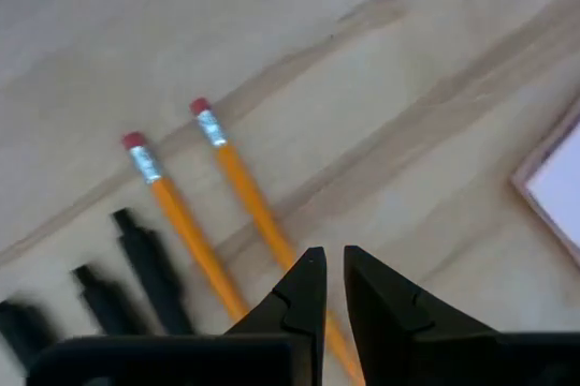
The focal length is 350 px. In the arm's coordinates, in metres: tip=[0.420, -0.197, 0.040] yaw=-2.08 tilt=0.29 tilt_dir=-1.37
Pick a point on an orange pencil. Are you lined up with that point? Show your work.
Orange pencil: pixel (237, 175)
Going straight down, the gripper lands at: (301, 226)
Error right in the picture ~ -0.026 m
Error up in the picture ~ 0.022 m
Picture right, in the arm's axes = (cos(yaw), sin(yaw)) = (cos(-2.08), sin(-2.08)) = (-0.487, -0.873)
Picture up, in the arm's axes = (-sin(yaw), cos(yaw)) = (0.873, -0.487)
Move = error right * picture right + error up * picture up = -0.026 * (-0.487, -0.873) + 0.022 * (0.873, -0.487) = (0.032, 0.012) m
Goal = tip + move = (0.420, -0.197) + (0.032, 0.012) = (0.452, -0.185) m
Distance to move = sqrt(0.032**2 + 0.012**2) = 0.034 m
Lined up (within 0.02 m)? 0.034 >= 0.02, so no
